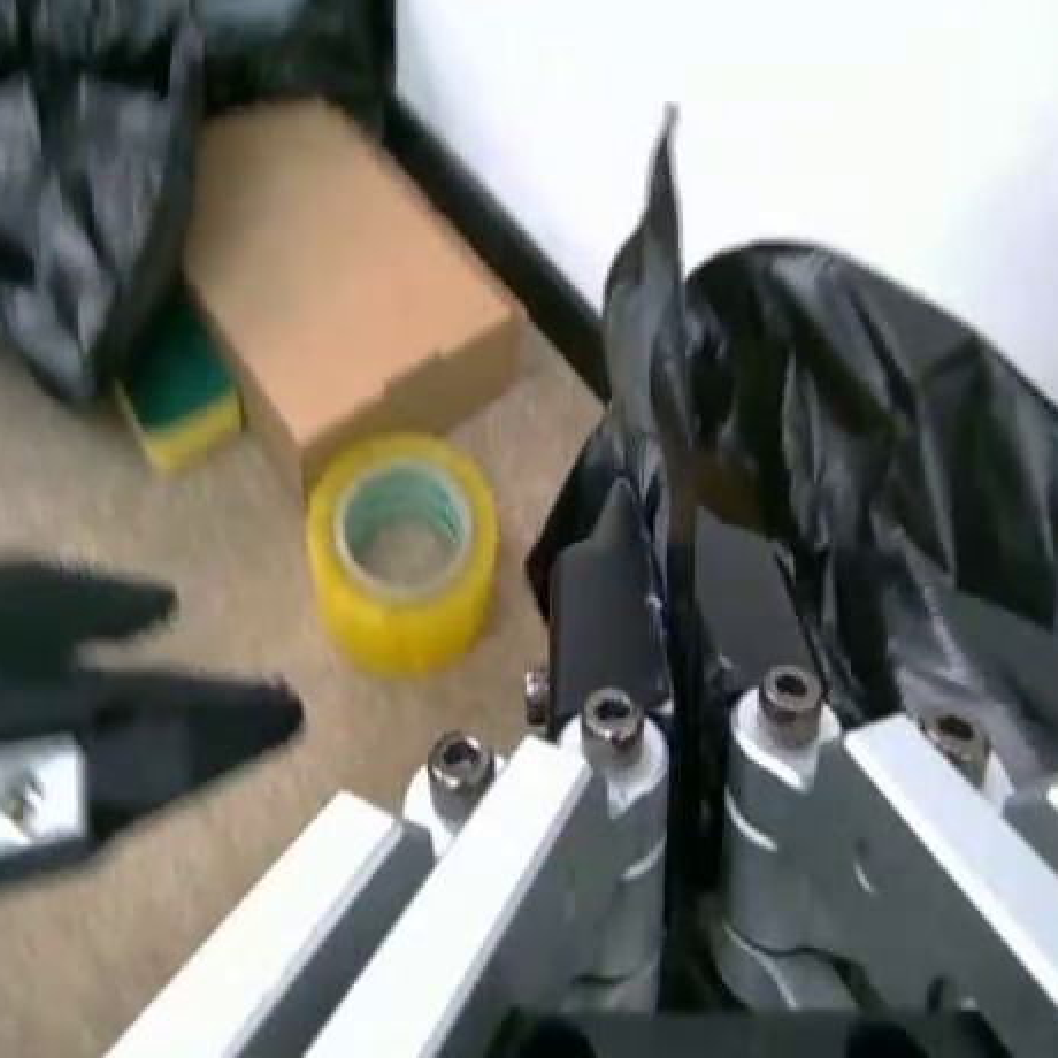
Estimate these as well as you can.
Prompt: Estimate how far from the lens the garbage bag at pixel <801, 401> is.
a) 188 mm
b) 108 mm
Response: a)

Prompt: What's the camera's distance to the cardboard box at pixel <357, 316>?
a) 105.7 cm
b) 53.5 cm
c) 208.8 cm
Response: b)

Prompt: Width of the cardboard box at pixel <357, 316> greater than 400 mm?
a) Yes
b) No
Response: b)

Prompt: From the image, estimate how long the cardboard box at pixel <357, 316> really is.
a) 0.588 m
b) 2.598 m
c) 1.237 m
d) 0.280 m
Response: d)

